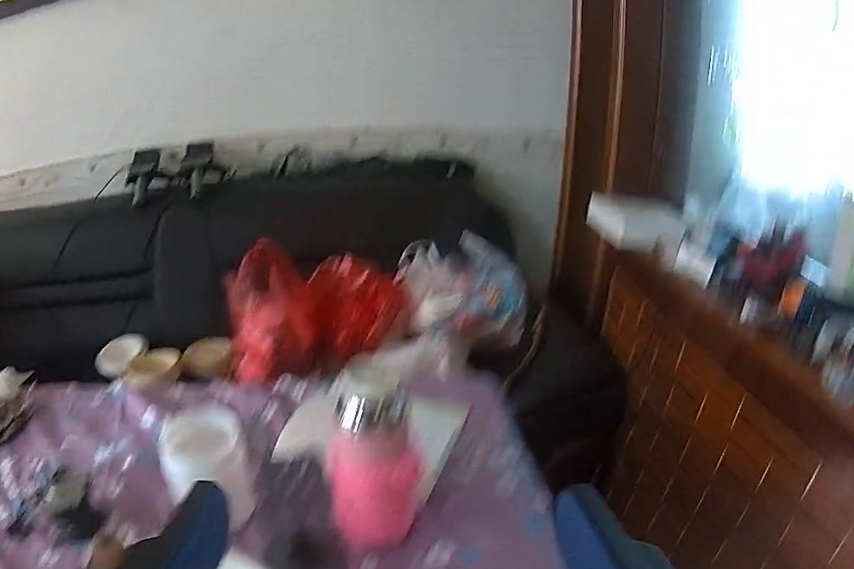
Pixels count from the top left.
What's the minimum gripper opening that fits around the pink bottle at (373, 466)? 3.5 inches or so.
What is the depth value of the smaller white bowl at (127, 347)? 53.6 inches.
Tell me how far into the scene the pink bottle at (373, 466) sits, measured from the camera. 17.7 inches, roughly.
